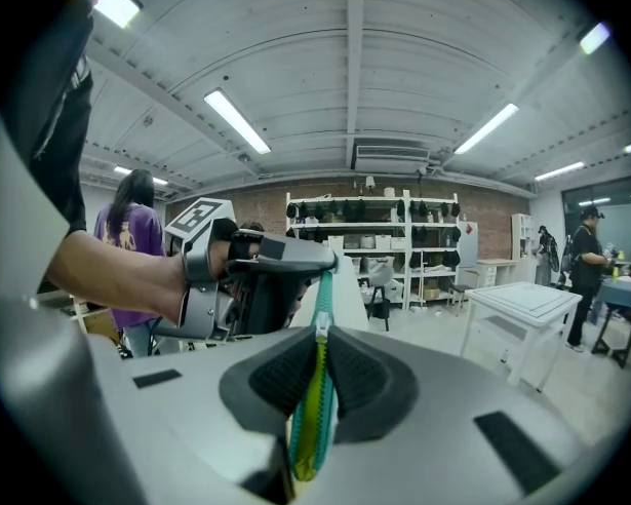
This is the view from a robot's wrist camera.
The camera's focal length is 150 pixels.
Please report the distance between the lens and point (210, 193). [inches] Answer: around 147.2 in
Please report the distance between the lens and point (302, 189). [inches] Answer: around 131.4 in
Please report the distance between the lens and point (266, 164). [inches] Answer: around 126.4 in
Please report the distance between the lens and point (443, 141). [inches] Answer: around 73.7 in
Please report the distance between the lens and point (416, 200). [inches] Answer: around 89.9 in
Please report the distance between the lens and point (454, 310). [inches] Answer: around 80.9 in
